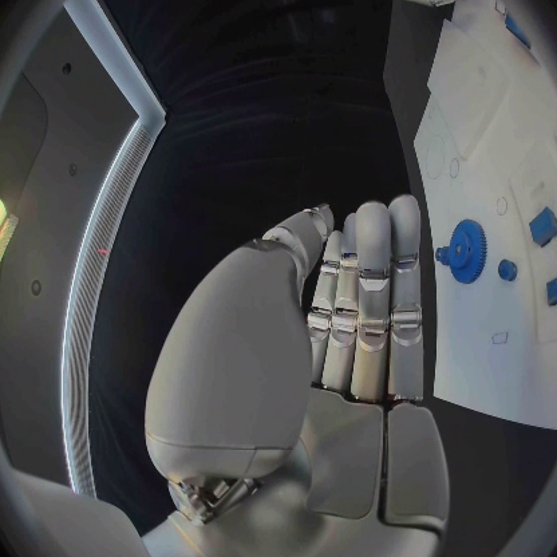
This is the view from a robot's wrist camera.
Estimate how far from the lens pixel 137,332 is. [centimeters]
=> 86.2 cm
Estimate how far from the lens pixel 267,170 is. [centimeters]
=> 86.2 cm
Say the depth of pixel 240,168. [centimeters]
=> 91.5 cm
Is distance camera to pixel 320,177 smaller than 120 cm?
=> yes
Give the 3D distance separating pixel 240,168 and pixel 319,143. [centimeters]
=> 43.4 cm
